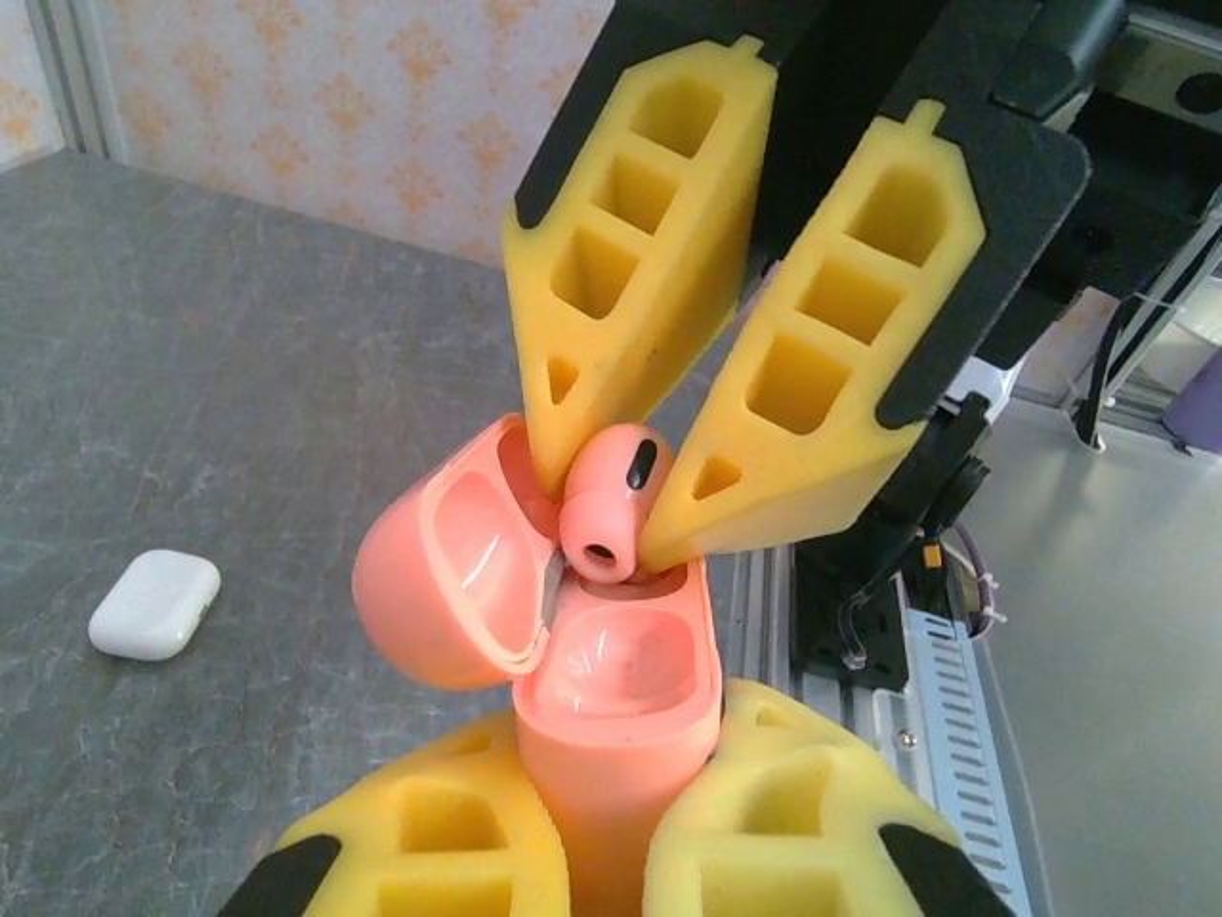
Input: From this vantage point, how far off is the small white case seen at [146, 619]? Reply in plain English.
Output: Relative to the camera, the small white case seen at [146, 619] sits at a depth of 35.5cm.
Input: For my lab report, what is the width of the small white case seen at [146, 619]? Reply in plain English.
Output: Width-wise, the small white case seen at [146, 619] comes in at 4.6cm.
